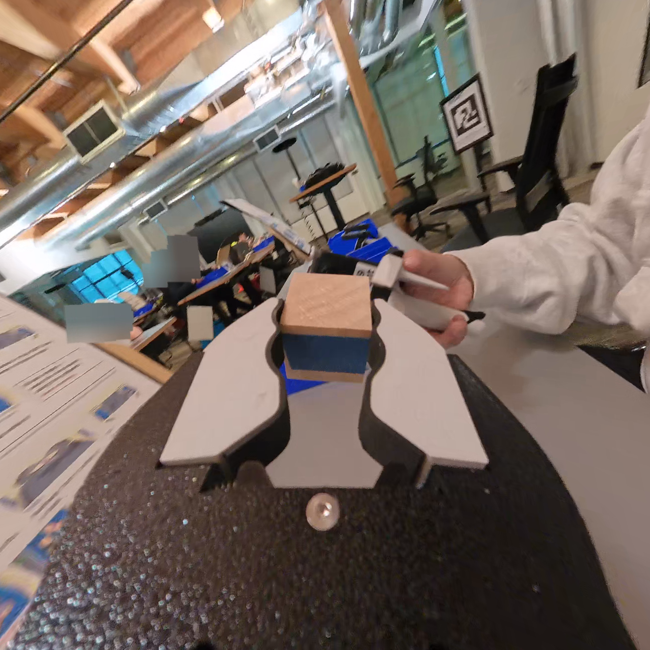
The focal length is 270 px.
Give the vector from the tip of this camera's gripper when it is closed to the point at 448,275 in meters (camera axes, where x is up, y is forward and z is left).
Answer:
(0.043, 0.151, -0.134)

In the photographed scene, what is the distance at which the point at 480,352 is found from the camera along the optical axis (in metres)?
0.430

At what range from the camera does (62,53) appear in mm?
2428

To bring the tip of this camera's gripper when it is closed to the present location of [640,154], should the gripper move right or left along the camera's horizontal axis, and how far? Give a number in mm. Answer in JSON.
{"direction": "right", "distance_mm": 304}

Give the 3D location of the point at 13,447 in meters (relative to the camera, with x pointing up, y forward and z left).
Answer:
(-0.124, 0.277, 0.316)

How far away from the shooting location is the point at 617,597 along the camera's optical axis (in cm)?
18.5

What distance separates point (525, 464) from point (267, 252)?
458.7cm

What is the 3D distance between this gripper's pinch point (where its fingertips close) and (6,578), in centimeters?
34.8

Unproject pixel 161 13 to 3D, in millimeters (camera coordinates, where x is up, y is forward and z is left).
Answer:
(3352, 2937, 1759)

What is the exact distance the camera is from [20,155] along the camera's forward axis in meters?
3.744

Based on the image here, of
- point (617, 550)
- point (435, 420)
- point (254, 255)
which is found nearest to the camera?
point (435, 420)

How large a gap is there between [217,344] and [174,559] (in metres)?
0.061

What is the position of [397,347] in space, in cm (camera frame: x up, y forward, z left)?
(-0.8, 9.4, -2.5)

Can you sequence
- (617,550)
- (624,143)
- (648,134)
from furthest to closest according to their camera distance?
(624,143), (648,134), (617,550)

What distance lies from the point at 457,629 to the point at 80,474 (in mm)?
397

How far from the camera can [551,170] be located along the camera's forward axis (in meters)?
1.247

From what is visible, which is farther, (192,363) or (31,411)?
(31,411)

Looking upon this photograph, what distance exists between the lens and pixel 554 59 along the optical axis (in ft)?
8.996

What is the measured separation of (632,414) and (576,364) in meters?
0.083

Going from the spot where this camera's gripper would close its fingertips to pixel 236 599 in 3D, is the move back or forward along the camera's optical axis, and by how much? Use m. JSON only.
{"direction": "back", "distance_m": 0.103}

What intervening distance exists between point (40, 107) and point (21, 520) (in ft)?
17.261

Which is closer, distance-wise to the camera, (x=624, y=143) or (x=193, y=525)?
(x=193, y=525)

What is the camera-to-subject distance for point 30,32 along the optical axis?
7.075 feet

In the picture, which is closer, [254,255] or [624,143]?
[624,143]

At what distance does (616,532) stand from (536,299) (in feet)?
0.749

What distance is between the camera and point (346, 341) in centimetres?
11.6

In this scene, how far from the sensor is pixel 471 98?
58.78 inches
